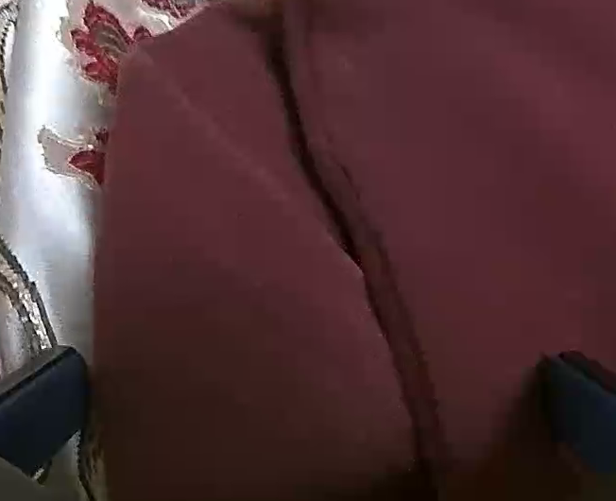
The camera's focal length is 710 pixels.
- What's the range from the camera to pixel column 138, row 348 (centimetres)? Answer in JSON.
- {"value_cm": 14.3}
- So which is further, pixel column 8, row 220 or pixel column 196, row 4? Answer in JSON.
- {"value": "pixel column 196, row 4"}
- Can you tell how far pixel column 89, row 275 is from the camera (centimetres)? Answer in JSON.
- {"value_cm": 16.4}
